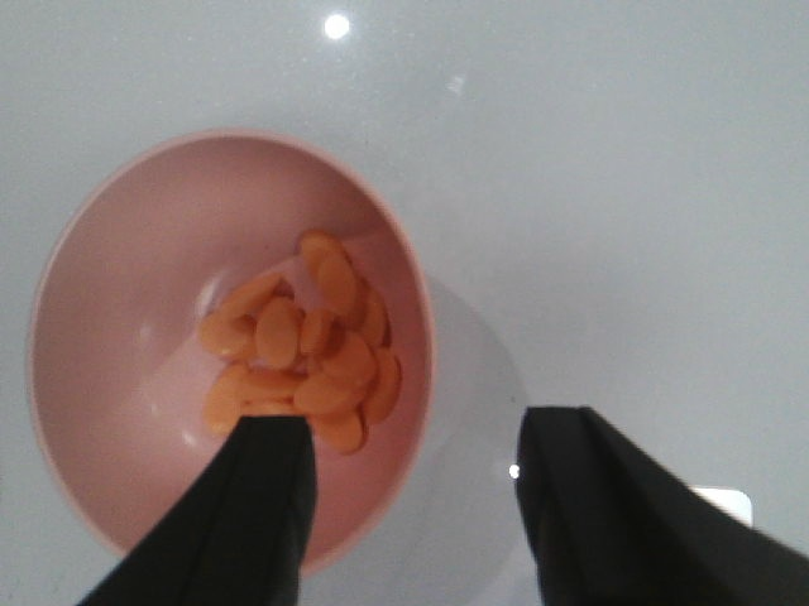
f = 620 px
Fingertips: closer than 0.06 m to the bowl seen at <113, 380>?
no
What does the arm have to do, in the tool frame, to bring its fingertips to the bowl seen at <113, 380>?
0.108 m left, 0.040 m down, 0.103 m forward
